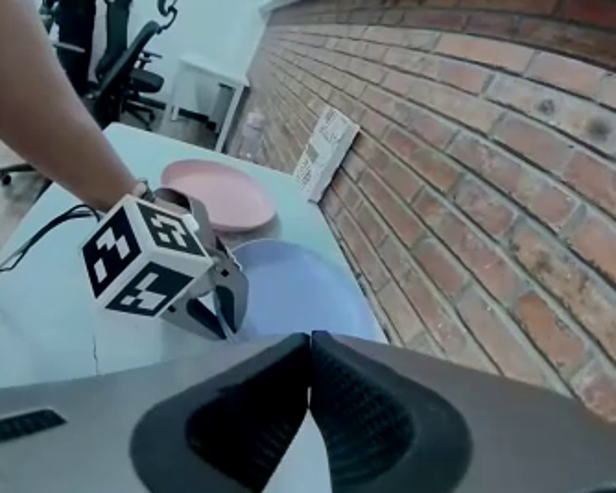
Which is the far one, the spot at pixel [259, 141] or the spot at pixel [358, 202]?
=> spot at pixel [259, 141]
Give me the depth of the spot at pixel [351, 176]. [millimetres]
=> 725
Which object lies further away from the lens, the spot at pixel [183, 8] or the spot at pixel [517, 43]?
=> spot at pixel [183, 8]
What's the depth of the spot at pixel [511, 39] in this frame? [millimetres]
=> 340
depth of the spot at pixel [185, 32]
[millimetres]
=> 2363
